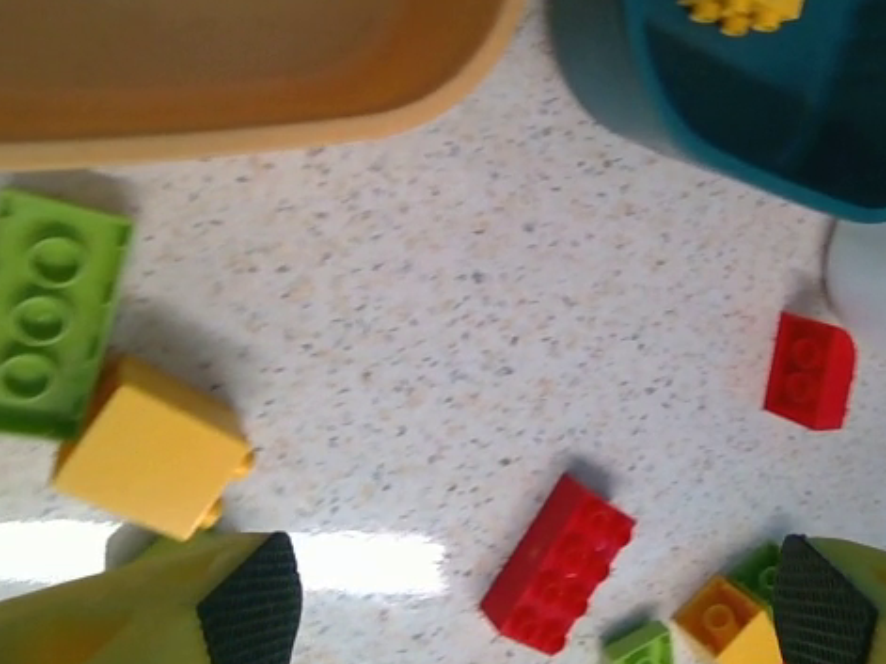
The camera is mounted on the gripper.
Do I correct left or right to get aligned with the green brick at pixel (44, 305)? left
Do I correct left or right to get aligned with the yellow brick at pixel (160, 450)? left
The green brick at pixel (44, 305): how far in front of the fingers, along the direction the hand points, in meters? approximately 0.101 meters
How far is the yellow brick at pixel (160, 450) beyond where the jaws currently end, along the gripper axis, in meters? approximately 0.085 meters
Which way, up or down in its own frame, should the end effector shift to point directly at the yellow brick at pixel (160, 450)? down
